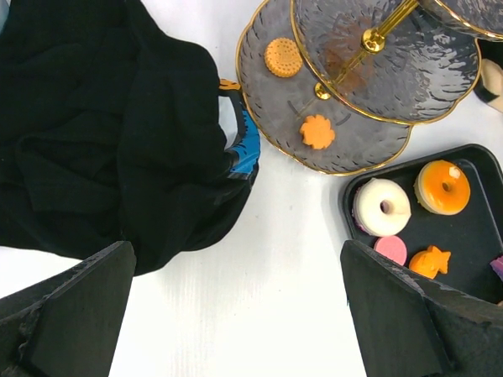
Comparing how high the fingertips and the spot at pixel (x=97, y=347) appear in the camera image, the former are higher.
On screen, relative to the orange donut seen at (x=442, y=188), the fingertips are lower.
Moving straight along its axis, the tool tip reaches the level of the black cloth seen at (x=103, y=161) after 16 cm.
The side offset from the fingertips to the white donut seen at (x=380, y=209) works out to 17 cm right.
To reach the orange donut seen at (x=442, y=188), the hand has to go right.
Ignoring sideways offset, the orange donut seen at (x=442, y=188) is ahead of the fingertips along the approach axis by 22 cm.
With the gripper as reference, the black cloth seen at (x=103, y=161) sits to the left.
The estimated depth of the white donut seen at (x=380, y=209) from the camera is 42 cm.
